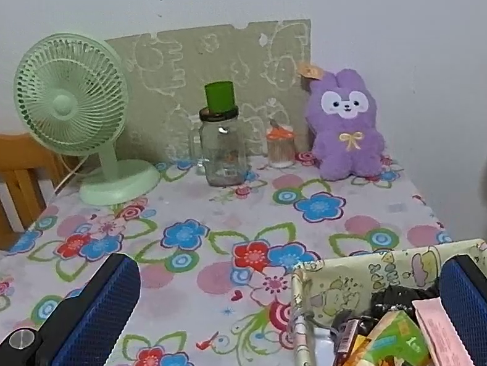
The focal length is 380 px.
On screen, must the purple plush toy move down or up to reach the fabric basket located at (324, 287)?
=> down
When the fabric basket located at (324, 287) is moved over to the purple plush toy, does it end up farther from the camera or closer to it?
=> farther
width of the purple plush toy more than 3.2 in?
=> Yes
